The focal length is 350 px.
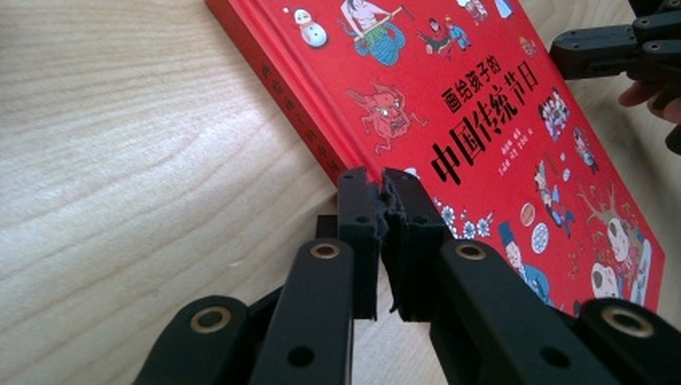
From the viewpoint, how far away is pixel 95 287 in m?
0.076

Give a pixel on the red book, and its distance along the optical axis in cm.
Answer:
[482,121], 15.2 cm

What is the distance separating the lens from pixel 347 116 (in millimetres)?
102

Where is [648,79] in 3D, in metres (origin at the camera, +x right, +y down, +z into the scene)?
(0.202, -0.074, 0.227)

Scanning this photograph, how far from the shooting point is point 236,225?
0.096 meters

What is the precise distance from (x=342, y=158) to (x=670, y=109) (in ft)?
0.875

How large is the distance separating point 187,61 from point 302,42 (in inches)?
1.32

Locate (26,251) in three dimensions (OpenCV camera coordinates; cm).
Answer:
(-6.5, 1.2, 7.2)

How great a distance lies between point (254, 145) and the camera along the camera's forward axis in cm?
10.4

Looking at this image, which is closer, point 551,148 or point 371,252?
point 371,252

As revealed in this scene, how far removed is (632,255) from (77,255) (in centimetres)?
26.1

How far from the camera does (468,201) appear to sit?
124 millimetres

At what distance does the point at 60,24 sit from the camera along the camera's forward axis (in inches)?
3.33

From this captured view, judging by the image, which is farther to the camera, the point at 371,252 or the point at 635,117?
the point at 635,117

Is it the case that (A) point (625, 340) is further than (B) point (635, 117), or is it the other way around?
(B) point (635, 117)

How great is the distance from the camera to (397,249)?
3.18 inches

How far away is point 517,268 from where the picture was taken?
132 millimetres

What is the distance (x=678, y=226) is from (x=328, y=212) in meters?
0.334
